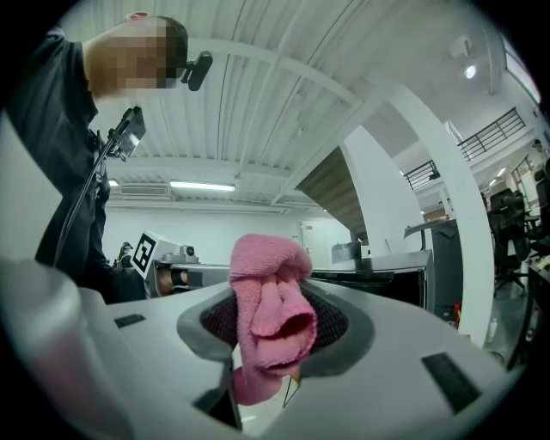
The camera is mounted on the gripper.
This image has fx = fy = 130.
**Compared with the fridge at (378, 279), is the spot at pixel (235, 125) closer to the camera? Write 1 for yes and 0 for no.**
0

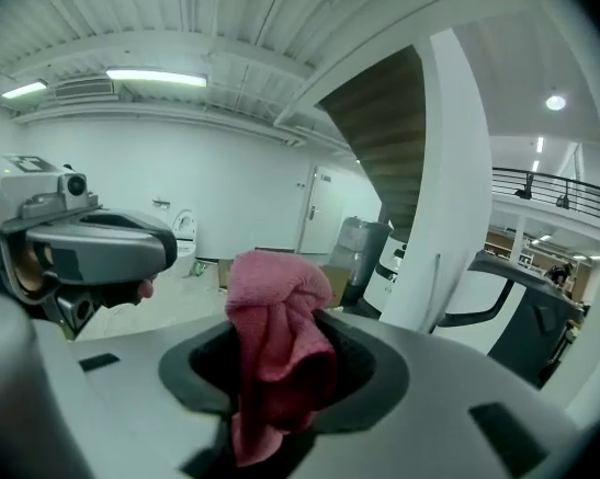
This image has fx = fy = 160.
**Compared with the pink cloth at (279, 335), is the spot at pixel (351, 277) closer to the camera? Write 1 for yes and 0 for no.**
0

